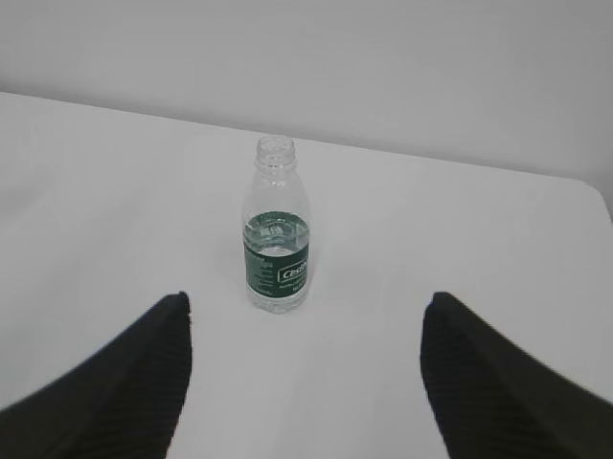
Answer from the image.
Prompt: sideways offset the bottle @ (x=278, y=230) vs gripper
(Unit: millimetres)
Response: Left by 17 mm

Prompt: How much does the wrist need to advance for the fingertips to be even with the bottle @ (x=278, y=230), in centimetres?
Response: Roughly 24.7 cm

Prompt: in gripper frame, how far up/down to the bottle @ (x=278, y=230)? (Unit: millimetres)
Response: Down by 101 mm

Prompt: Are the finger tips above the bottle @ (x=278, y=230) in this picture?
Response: No

